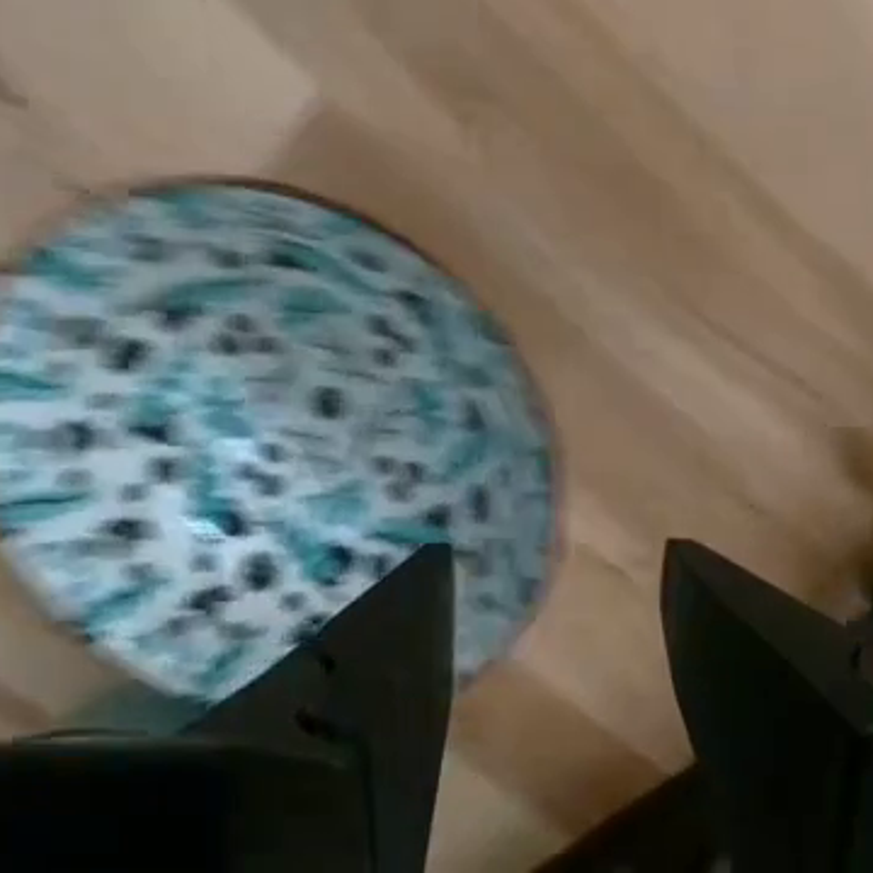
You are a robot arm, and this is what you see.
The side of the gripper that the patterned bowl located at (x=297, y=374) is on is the left.
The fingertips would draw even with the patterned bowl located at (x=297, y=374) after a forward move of 10.2 centimetres.
